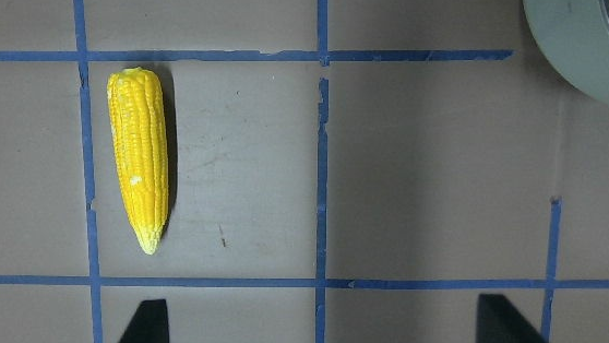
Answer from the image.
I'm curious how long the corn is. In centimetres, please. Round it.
18
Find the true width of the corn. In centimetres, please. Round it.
5
